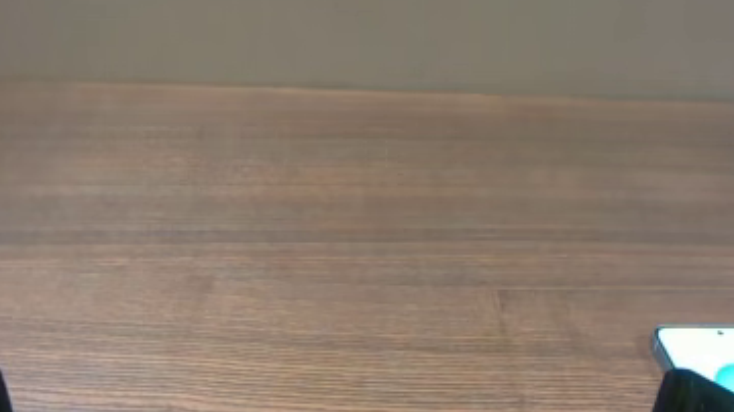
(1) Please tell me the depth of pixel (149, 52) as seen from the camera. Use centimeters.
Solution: Roughly 61.6 cm
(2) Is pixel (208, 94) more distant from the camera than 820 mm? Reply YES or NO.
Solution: NO
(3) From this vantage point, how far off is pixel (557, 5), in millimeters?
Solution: Roughly 594 mm
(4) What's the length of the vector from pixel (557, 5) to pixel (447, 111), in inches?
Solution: Roughly 5.4 in
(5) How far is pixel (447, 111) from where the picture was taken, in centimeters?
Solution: Roughly 59.6 cm
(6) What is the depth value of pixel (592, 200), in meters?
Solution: Roughly 0.478 m
